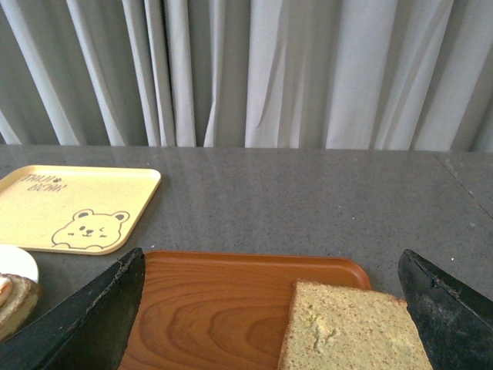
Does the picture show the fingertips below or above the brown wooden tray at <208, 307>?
The fingertips appear above the brown wooden tray at <208, 307> in the picture.
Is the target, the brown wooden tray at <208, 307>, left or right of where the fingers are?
From what I can see, left.
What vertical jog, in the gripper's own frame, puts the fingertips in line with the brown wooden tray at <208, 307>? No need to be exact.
Target offset 0.23 metres down.
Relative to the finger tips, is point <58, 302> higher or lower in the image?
In the image, point <58, 302> appears lower than the finger tips.
